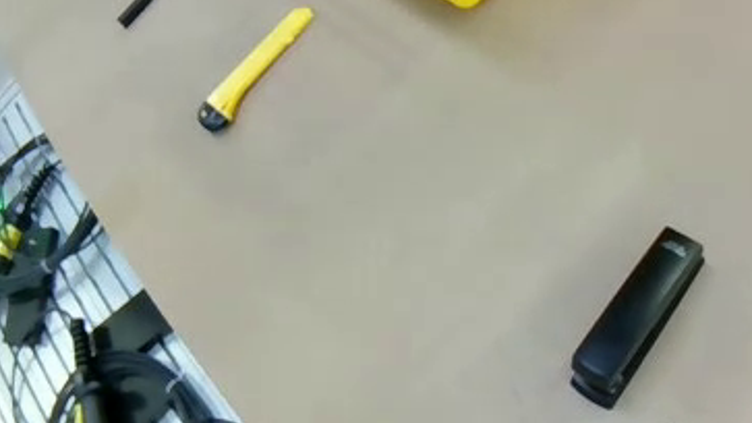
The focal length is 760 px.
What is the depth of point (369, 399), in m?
0.55
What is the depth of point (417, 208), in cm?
59.2
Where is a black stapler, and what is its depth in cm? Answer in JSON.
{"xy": [634, 316], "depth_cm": 43.8}
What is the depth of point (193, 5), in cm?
81.7
